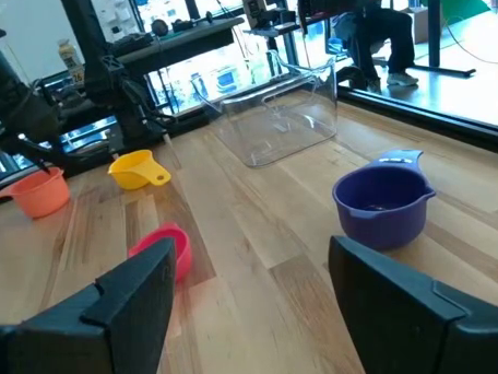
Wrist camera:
With sorted(objs, key=lambda o: -o.x), would the dark purple-blue measuring cup at (382, 194) appear after or before a detection at the image's centre column?
Answer: Before.
Slicing the image top to bottom at a point between the dark purple-blue measuring cup at (382, 194) and the red cup at (184, 259), would the red cup at (184, 259) be in the right or left half?
Answer: Left.
